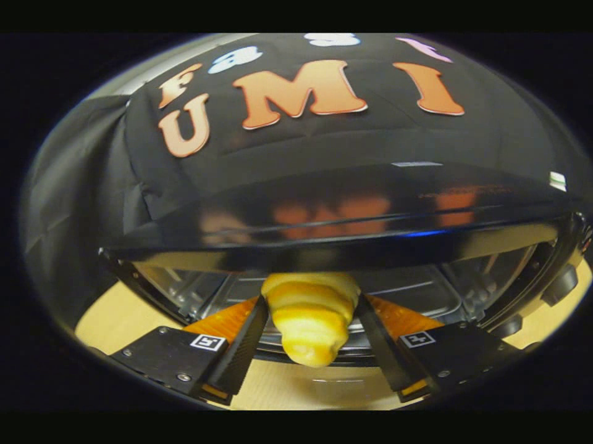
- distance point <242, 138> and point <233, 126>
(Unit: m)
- It's about 0.063 m.
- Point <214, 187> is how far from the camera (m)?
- Its depth is about 0.546 m.
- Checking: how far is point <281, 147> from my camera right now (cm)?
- Its depth is about 47.0 cm.
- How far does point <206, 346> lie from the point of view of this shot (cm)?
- I'd estimate 6.3 cm.
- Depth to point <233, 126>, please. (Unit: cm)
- About 45.9 cm.
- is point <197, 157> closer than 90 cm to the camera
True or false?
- True.
